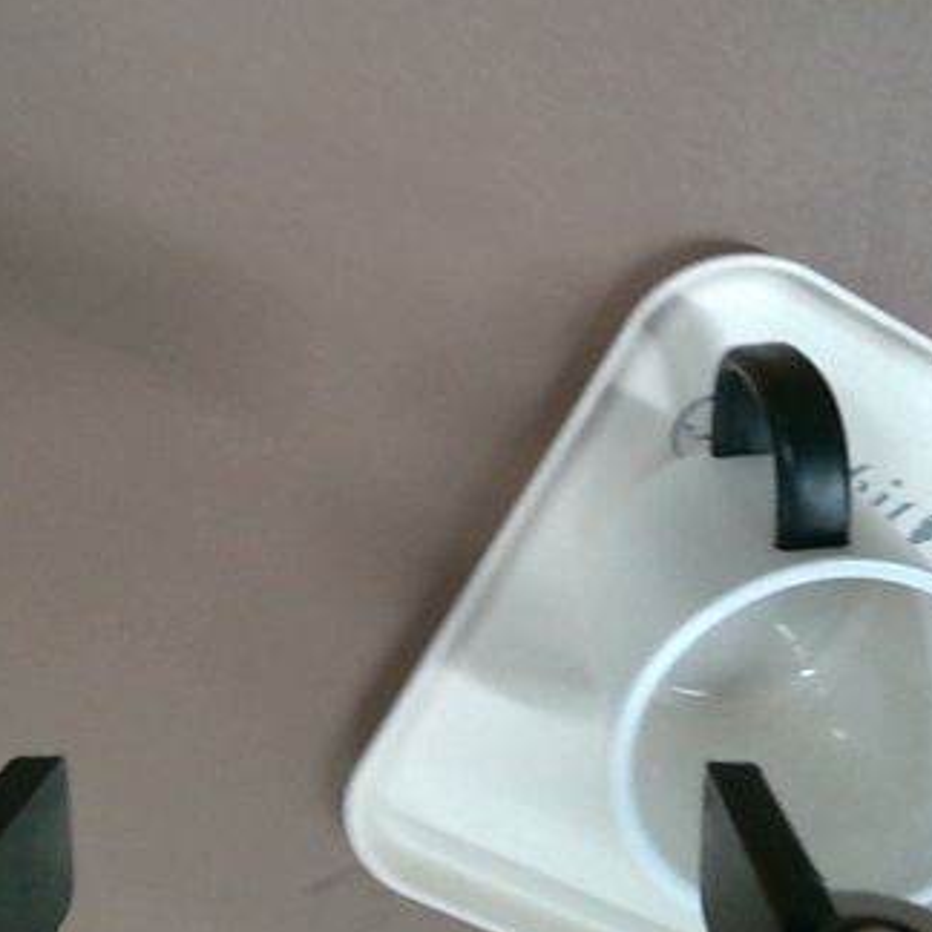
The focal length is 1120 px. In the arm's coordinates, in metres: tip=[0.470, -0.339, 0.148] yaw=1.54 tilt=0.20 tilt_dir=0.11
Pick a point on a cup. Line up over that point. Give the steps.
Cup: at (838, 737)
Going straight down, the gripper lands at: (401, 476)
Offset right in the image ~ 0.114 m
Offset up in the image ~ -0.062 m
Image right, in the arm's axes = (cos(yaw), sin(yaw)) = (cos(1.54), sin(1.54)) = (0.031, 1.000)
Image up, in the arm's axes = (-sin(yaw), cos(yaw)) = (-1.000, 0.031)
Move = offset right * image right + offset up * image up = 0.114 * (0.031, 1.000) + (-0.062) * (-1.000, 0.031) = (0.066, 0.112) m
New position = tip + move = (0.470, -0.339) + (0.066, 0.112) = (0.536, -0.227) m
Length of the move = sqrt(0.066**2 + 0.112**2) = 0.130 m
Lined up before moving (within 0.02 m)? 0.130 >= 0.02, so no
